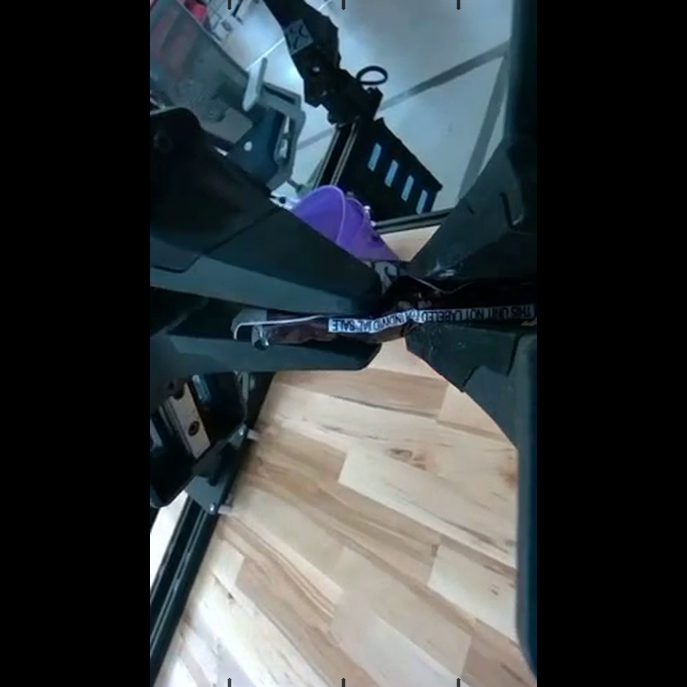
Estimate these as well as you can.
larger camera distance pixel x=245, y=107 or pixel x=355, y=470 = pixel x=245, y=107
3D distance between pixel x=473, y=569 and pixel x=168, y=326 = 13 inches
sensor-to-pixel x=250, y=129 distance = 90 inches
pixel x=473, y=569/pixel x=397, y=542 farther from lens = pixel x=397, y=542
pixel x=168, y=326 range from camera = 5 inches
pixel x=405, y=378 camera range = 19 inches
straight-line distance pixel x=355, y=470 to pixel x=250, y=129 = 88 inches
